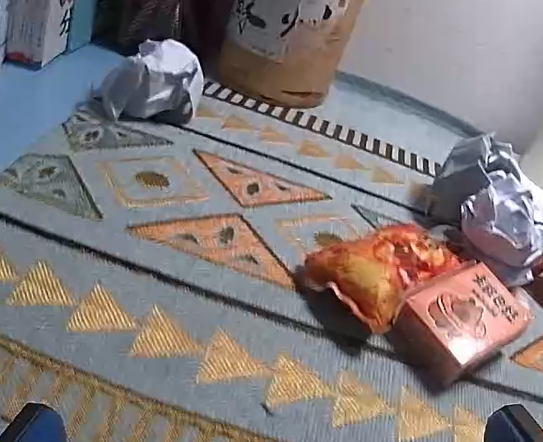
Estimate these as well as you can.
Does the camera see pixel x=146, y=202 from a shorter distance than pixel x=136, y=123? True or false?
true
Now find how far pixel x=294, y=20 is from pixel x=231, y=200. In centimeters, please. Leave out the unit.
15.5
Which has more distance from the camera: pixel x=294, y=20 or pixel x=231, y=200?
pixel x=294, y=20
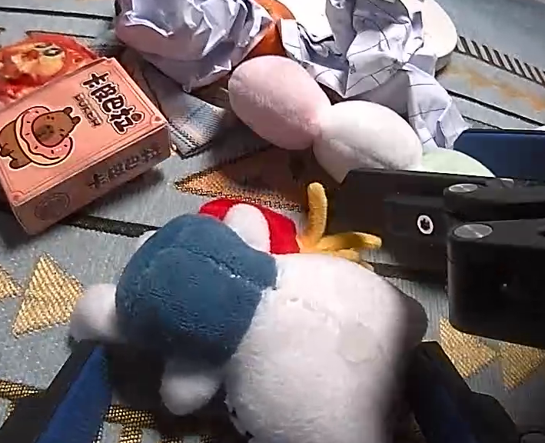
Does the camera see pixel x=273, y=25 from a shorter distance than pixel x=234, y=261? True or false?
false
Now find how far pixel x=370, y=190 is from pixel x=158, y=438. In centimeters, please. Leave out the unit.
9.0
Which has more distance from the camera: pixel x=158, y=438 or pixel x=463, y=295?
pixel x=158, y=438
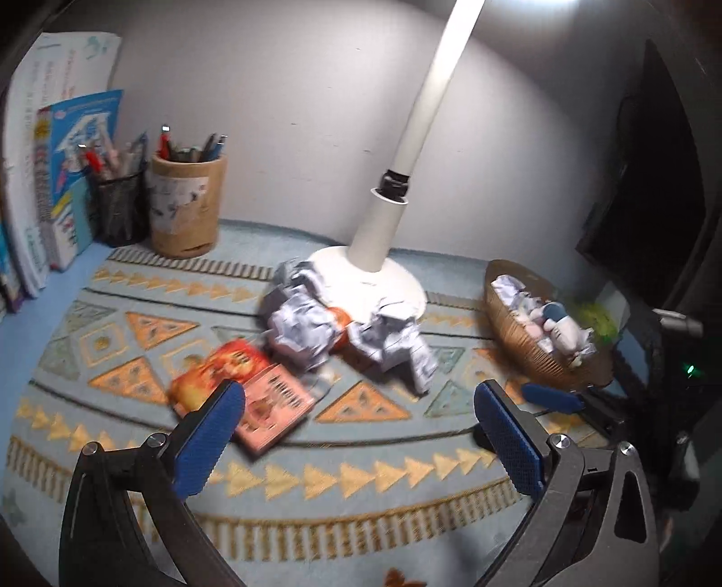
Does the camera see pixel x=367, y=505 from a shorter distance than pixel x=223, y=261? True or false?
true
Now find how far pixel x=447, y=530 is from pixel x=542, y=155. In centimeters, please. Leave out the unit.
53.5
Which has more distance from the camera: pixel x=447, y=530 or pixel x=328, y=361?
pixel x=328, y=361
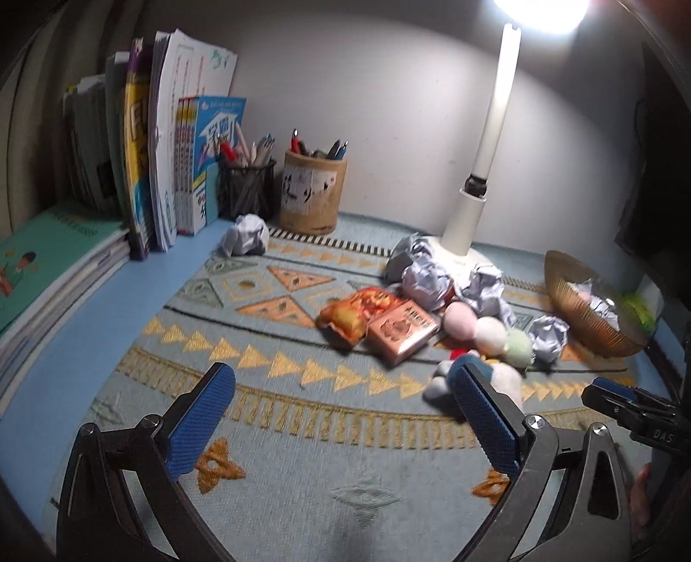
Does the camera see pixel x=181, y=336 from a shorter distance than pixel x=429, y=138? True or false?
true
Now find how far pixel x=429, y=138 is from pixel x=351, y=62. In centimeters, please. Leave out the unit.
18.4
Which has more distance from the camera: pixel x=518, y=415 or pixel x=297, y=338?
pixel x=297, y=338
